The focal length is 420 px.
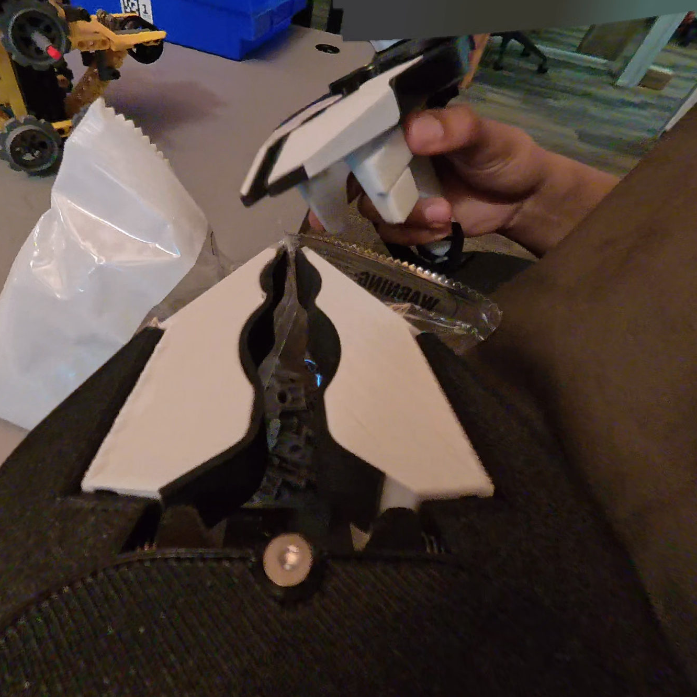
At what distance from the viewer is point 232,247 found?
26.2 centimetres

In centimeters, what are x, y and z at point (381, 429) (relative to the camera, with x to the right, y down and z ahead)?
(0.5, 1.3, 7.7)

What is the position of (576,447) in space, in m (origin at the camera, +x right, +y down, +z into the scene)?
(0.079, 0.033, 0.170)

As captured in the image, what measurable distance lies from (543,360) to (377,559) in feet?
0.53

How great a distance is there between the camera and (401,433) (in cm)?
7.7

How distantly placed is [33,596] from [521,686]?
56 millimetres

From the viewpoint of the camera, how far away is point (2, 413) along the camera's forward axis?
16.1cm

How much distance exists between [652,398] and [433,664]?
136 mm

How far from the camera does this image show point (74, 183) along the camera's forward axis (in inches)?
4.61

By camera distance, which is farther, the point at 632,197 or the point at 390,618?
the point at 632,197

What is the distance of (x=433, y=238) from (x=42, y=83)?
28.6 centimetres

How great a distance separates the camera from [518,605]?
0.182ft

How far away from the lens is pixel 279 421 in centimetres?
16.4

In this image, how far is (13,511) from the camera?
0.06 meters

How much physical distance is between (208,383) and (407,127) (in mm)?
164

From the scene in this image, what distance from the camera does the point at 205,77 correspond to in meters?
0.41

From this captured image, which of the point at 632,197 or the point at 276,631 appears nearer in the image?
the point at 276,631

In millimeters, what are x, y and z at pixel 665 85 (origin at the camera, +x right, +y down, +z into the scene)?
(2467, -2112, 3438)

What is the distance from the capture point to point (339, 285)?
11.0 centimetres

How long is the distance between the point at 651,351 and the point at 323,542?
0.445 feet
